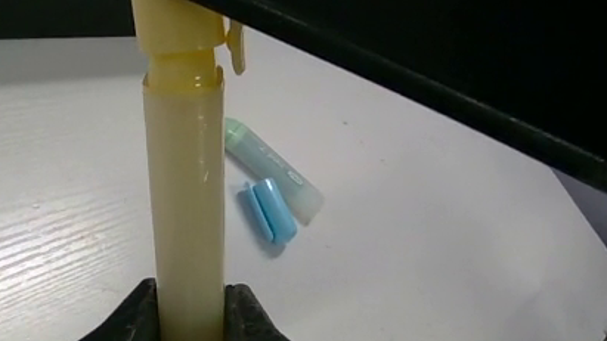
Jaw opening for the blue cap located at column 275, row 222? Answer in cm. 2.2 cm
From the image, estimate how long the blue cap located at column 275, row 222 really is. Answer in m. 0.040 m
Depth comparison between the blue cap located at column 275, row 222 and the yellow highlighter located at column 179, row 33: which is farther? The blue cap
